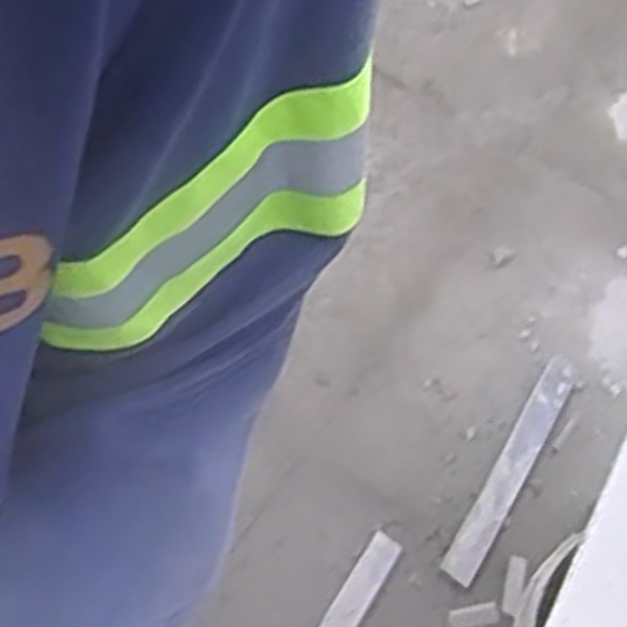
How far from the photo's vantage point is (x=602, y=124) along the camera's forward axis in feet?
5.597

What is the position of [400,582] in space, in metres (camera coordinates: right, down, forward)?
(0.111, 0.346, 1.389)

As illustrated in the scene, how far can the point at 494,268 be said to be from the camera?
1606mm

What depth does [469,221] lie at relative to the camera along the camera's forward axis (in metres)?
1.624

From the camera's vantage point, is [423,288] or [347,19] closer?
[347,19]

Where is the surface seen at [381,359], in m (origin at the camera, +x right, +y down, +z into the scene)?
(0.096, 0.066, 1.522)

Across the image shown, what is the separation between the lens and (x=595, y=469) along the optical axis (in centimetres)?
145.9

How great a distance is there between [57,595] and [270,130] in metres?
0.169

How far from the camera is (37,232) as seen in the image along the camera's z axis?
0.771 ft

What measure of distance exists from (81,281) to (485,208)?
141.5 cm

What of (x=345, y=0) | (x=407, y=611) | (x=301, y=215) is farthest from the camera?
(x=407, y=611)

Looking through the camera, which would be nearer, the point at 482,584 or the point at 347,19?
the point at 347,19

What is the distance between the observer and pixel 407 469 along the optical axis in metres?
1.463

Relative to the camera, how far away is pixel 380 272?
1.563 meters

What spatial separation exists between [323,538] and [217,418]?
3.556ft

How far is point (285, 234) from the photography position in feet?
1.067

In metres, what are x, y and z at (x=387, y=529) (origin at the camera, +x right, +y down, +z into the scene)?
(0.097, 0.284, 1.418)

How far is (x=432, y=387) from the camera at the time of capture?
1.514m

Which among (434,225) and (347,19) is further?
(434,225)

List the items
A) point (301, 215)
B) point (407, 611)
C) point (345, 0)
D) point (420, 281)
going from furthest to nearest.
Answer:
1. point (420, 281)
2. point (407, 611)
3. point (301, 215)
4. point (345, 0)

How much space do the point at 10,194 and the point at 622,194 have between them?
5.050 feet

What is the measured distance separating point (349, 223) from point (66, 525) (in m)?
0.133

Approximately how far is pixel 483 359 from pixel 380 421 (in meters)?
0.181
